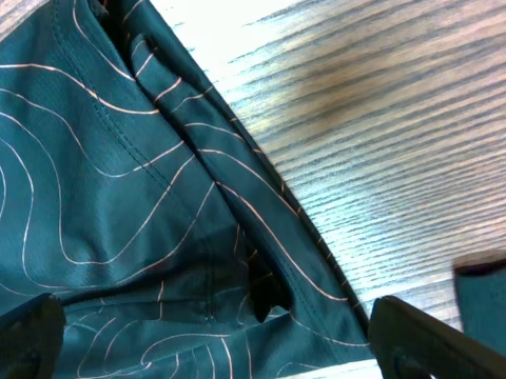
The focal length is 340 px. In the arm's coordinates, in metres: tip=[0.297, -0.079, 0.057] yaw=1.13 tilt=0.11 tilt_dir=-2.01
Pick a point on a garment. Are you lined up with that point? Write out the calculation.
Garment: at (82, 185)
Where the gripper would land: (231, 213)
Error right in the picture ≈ -0.062 m
Error up in the picture ≈ 0.013 m
Picture right, in the arm's axes = (cos(yaw), sin(yaw)) = (cos(1.13), sin(1.13)) = (0.427, 0.904)
Picture up, in the arm's axes = (-sin(yaw), cos(yaw)) = (-0.904, 0.427)
Move = error right × picture right + error up × picture up = -0.062 × (0.427, 0.904) + 0.013 × (-0.904, 0.427) = (-0.038, -0.050) m
New position = tip + move = (0.297, -0.079) + (-0.038, -0.050) = (0.259, -0.129) m
Length of the move = √((-0.038)² + (-0.050)²) = 0.063 m
Lined up (within 0.02 m)? 0.063 ≥ 0.02, so no
